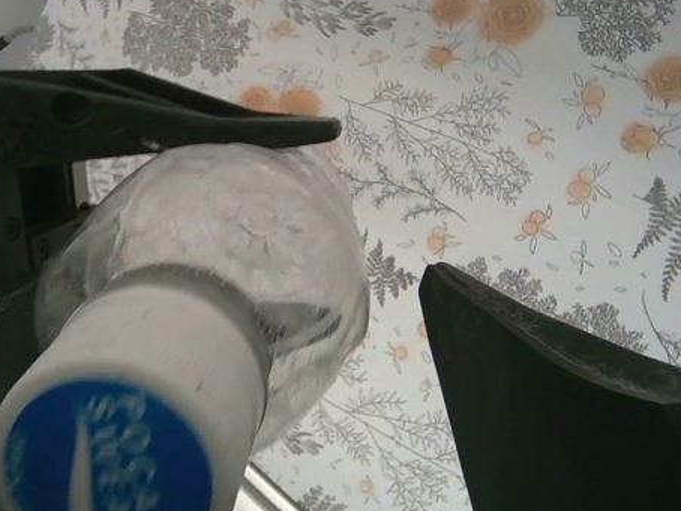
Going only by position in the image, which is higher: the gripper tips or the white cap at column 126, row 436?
the gripper tips
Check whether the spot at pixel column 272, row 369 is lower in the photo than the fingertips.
yes
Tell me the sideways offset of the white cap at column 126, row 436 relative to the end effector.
1.2 cm left
